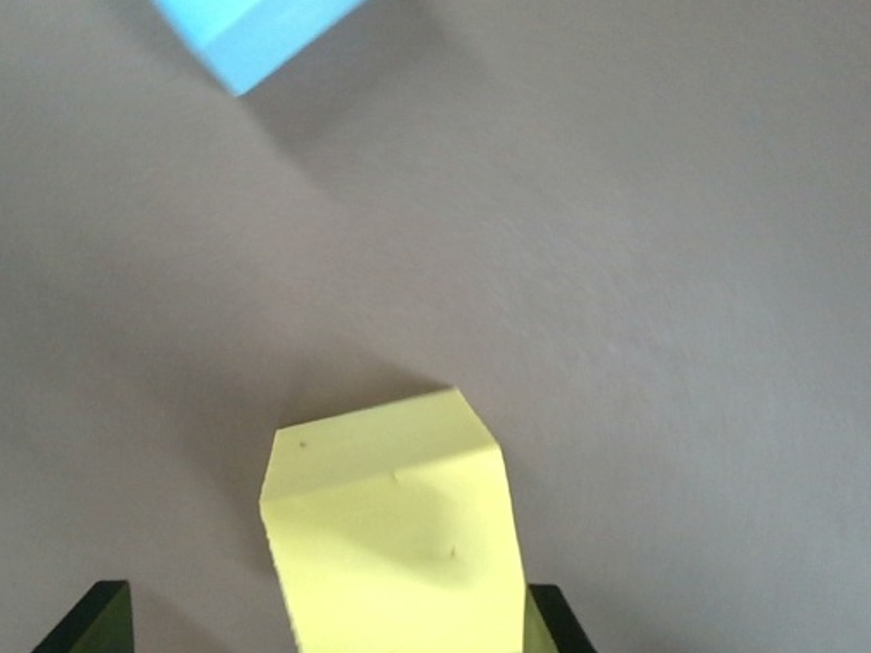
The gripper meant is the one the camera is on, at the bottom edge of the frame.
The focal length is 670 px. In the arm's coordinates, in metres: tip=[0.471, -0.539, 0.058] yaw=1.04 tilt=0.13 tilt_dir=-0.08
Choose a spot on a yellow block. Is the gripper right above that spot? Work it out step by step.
Yellow block: pixel (385, 500)
Going straight down, the gripper lands at: (327, 607)
Offset right in the image ≈ 0.016 m
Offset up in the image ≈ 0.029 m
Image right, in the arm's axes = (cos(yaw), sin(yaw)) = (cos(1.04), sin(1.04)) = (0.506, 0.862)
Image up, in the arm's axes = (-sin(yaw), cos(yaw)) = (-0.862, 0.506)
Move = offset right × image right + offset up × image up = 0.016 × (0.506, 0.862) + 0.029 × (-0.862, 0.506) = (-0.017, 0.028) m
New position = tip + move = (0.471, -0.539) + (-0.017, 0.028) = (0.454, -0.511) m
Distance to move = √((-0.017)² + 0.028²) = 0.033 m
Lined up (within 0.02 m)? 0.033 ≥ 0.02, so no
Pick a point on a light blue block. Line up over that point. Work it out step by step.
Light blue block: pixel (248, 9)
Going straight down, the gripper lands at: (327, 607)
Offset right in the image ≈ -0.012 m
Offset up in the image ≈ 0.140 m
Image right, in the arm's axes = (cos(yaw), sin(yaw)) = (cos(1.04), sin(1.04)) = (0.506, 0.862)
Image up, in the arm's axes = (-sin(yaw), cos(yaw)) = (-0.862, 0.506)
Move = offset right × image right + offset up × image up = -0.012 × (0.506, 0.862) + 0.140 × (-0.862, 0.506) = (-0.127, 0.060) m
New position = tip + move = (0.471, -0.539) + (-0.127, 0.060) = (0.344, -0.479) m
Distance to move = √((-0.127)² + 0.060²) = 0.140 m
Lined up before moving (within 0.02 m)? 0.140 ≥ 0.02, so no
